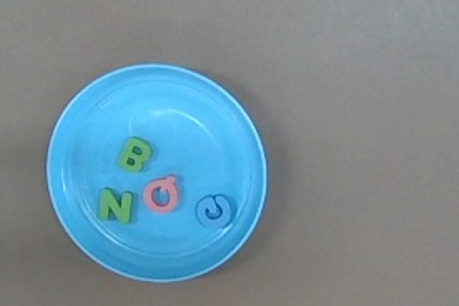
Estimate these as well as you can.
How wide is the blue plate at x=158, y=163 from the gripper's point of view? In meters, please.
0.197 m.

